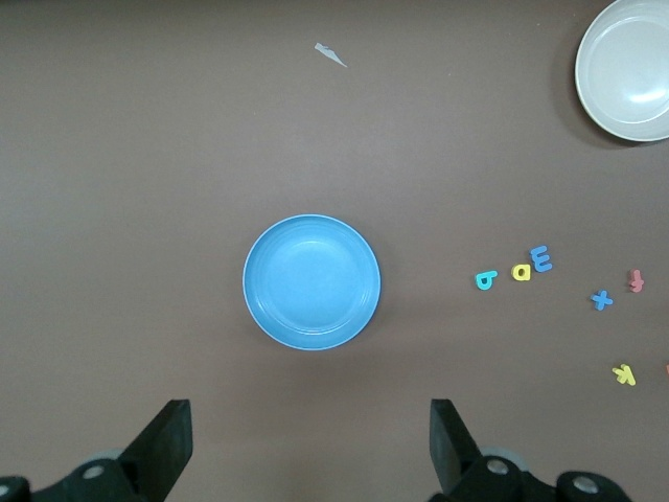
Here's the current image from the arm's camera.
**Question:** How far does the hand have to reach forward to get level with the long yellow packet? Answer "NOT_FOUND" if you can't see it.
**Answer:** NOT_FOUND

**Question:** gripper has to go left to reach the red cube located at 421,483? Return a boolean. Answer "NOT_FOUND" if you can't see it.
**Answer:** NOT_FOUND

